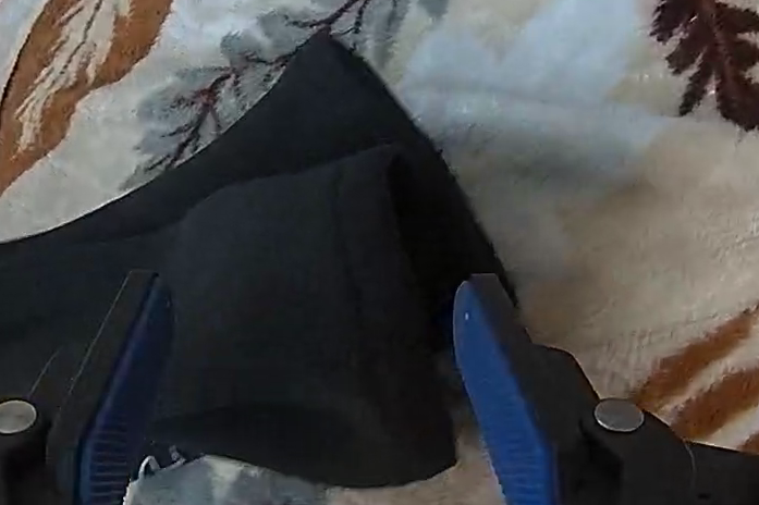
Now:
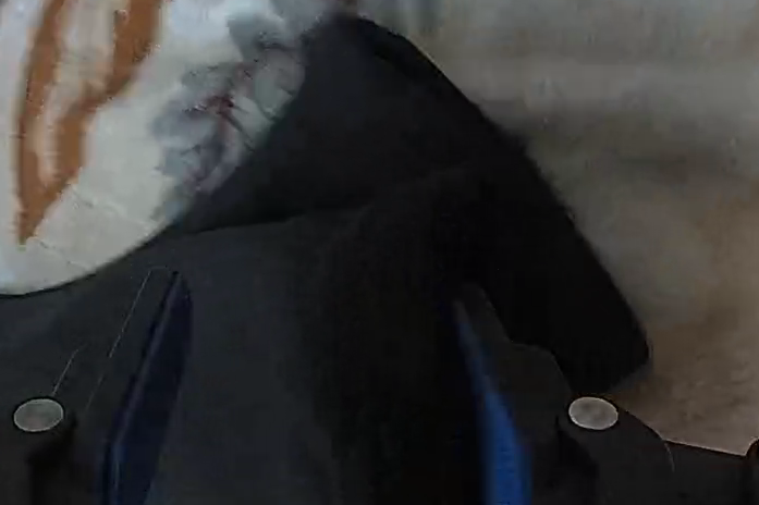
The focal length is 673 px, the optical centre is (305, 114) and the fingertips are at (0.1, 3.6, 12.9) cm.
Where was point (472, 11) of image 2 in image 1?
[416, 52]
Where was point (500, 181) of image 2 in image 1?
[419, 169]
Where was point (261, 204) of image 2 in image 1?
[226, 172]
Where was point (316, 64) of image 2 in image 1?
[298, 67]
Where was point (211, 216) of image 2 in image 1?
[183, 181]
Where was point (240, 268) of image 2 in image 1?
[217, 235]
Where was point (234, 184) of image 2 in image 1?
[202, 159]
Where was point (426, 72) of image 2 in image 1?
[379, 87]
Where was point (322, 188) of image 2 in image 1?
[282, 163]
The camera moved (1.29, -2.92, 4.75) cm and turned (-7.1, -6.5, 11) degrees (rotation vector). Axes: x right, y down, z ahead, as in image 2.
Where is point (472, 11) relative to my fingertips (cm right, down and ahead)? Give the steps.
Match in image 1: (416, 52)
Lens distortion: small
Without the rotation = (416, 52) rotated by (7.1, 6.5, -11) degrees = (476, -64)
Parallax in y = -64 - 11 = -75 px
Pixels from centre = -64 - 114 = -178 px
Depth = (focal length * move down - pixels from centre * move ahead) / parallax = (673 * (-2.92) - (-178) * 4.75) / (-75) = (-1965.16 - (-845.5)) / (-75) = -1119.66 / (-75) = 14.9 cm
Right of the camera: about 3.8 cm
Down from the camera: about -2.4 cm
Offset = (right, down, depth) - fingertips = (3.8, -2.4, 14.9) - (0.1, 3.6, 12.9) = (3.7, -6.0, 2.0) cm
Between the fingers? no
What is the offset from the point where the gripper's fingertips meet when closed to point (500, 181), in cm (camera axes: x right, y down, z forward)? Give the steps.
Match in image 1: (419, 169)
Lens distortion: small
Without the rotation = (419, 169) rotated by (7.1, 6.5, -11) degrees = (500, 55)
Parallax in y = 55 - 181 = -126 px
Pixels from centre = 55 - 114 = -59 px
Depth = (focal length * move down - pixels from centre * move ahead) / parallax = (673 * (-2.92) - (-59) * 4.75) / (-126) = (-1965.16 - (-280.25)) / (-126) = -1684.91 / (-126) = 13.4 cm
Right of the camera = (x - centre x) * depth / focal length = (500 - 305) * 13.4 / 673 = 3.9 cm
Down from the camera = (y - centre y) * depth / focal length = (181 - 114) * 13.4 / 673 = 1.3 cm
Offset = (right, down, depth) - fingertips = (3.9, 1.3, 13.4) - (0.1, 3.6, 12.9) = (3.8, -2.3, 0.5) cm
Between the fingers? no
